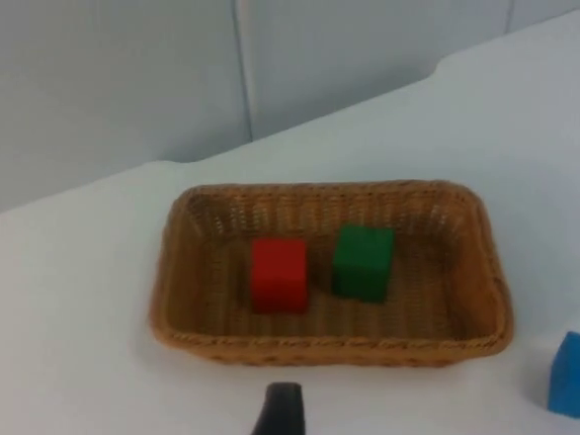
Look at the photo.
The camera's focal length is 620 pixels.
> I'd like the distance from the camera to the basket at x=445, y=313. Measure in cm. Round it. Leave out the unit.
56
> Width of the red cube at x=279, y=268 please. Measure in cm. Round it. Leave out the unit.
5
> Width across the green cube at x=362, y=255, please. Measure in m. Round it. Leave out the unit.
0.05
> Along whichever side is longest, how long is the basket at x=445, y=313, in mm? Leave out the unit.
290
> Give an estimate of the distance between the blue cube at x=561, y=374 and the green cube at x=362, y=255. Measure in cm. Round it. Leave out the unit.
18
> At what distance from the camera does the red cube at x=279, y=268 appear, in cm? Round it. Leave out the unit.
54
